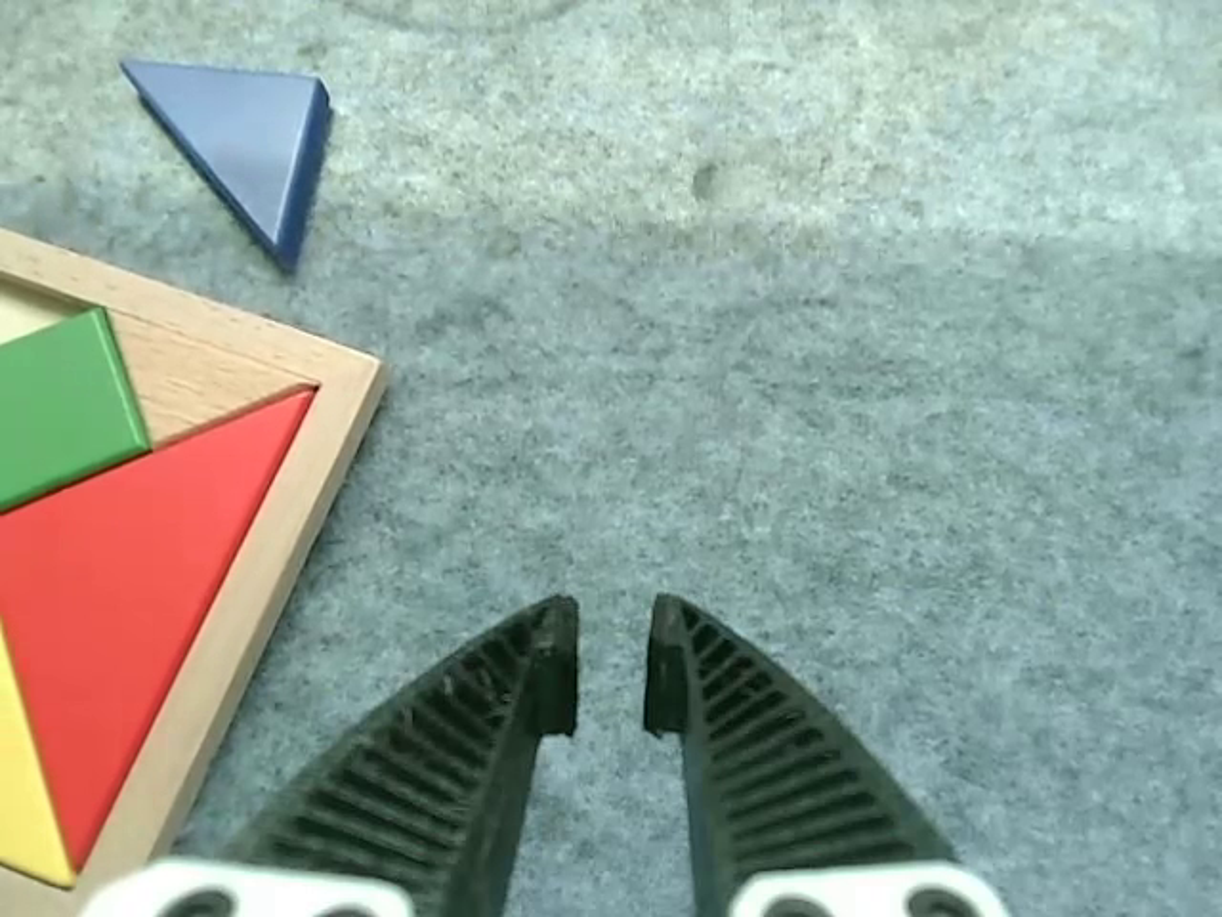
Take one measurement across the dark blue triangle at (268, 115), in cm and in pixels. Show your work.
True size: about 3.4 cm
Edges: (199, 173), (315, 77)
Size in pixels = sqrt((315 - 199)^2 + (173 - 77)^2) = 151 px
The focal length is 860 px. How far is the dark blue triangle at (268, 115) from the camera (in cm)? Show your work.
Distance = focal length * true size / size in pixels = 860 * 3.4 / 151 = 19.4 cm
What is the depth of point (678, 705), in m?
0.115
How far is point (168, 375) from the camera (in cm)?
17.5
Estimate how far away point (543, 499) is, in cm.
18.0
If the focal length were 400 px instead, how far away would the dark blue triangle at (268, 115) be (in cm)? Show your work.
Distance = focal length * true size / size in pixels = 400 * 3.4 / 151 = 9.0 cm
